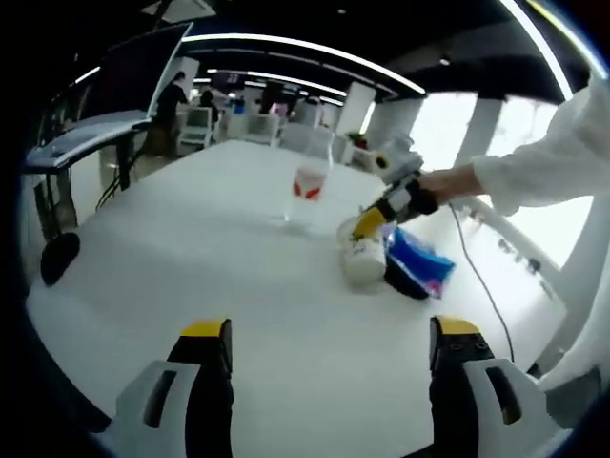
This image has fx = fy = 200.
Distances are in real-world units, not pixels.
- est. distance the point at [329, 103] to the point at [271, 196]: 224 inches
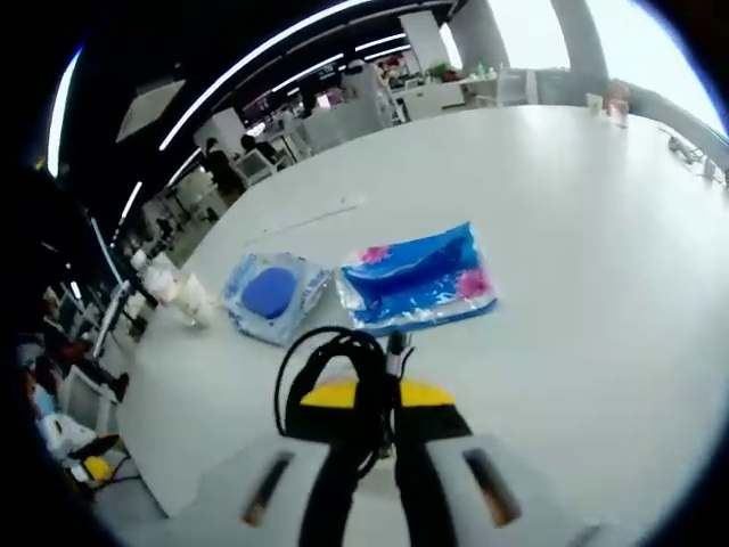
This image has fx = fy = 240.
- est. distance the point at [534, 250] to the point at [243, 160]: 120 inches
